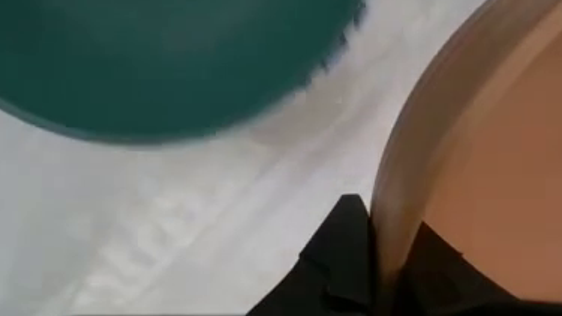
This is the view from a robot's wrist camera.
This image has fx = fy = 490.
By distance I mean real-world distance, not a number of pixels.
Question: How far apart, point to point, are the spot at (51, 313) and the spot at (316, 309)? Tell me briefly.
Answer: About 10.9 inches.

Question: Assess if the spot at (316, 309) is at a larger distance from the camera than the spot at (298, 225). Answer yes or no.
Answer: No

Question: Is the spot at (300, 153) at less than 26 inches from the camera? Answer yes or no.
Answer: Yes

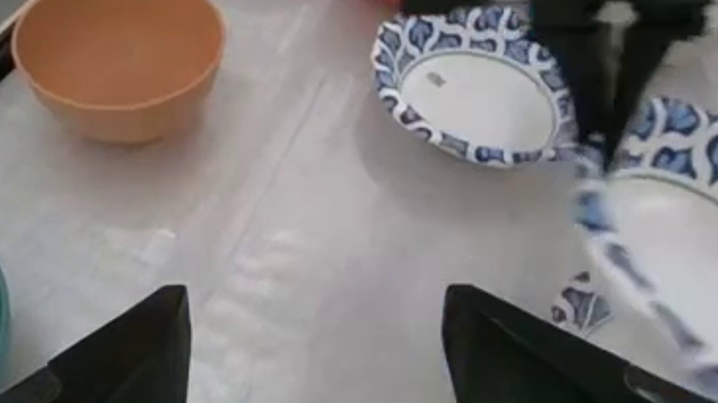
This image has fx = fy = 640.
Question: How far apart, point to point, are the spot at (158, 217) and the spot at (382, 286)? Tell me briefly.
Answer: About 6.5 inches.

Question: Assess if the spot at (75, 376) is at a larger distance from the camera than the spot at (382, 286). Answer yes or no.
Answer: No

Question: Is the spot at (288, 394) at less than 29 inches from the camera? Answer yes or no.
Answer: Yes

